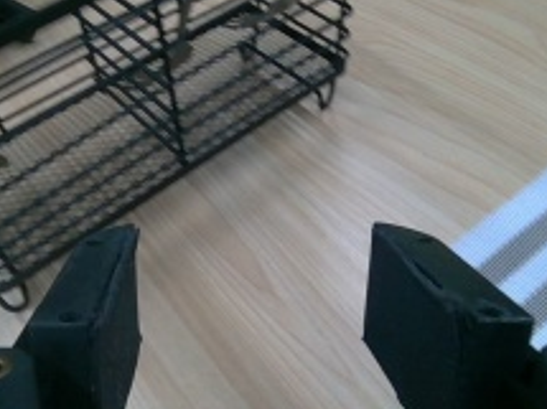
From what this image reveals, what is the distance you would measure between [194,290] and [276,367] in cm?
5.0

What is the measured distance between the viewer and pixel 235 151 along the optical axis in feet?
0.968

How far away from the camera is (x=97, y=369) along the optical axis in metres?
0.069

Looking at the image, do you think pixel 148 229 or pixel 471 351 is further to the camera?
pixel 148 229

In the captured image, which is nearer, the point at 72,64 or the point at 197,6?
the point at 72,64

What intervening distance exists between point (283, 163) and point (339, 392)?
121 mm

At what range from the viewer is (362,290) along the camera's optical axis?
0.245 metres

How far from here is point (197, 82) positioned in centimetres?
32.8

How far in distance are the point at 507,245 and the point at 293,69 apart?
153 millimetres

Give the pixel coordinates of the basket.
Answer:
[115, 87]

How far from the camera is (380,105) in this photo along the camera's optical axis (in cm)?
31.5

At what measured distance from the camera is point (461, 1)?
1.224ft

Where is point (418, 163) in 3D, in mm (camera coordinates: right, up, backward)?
(72, 20, -289)

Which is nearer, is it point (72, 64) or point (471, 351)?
point (471, 351)

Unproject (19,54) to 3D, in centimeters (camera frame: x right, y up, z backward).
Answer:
(-16.8, 9.9, -35.1)

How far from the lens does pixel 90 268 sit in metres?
0.083

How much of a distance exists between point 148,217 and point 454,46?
0.209 m

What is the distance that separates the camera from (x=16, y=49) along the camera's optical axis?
0.354 m
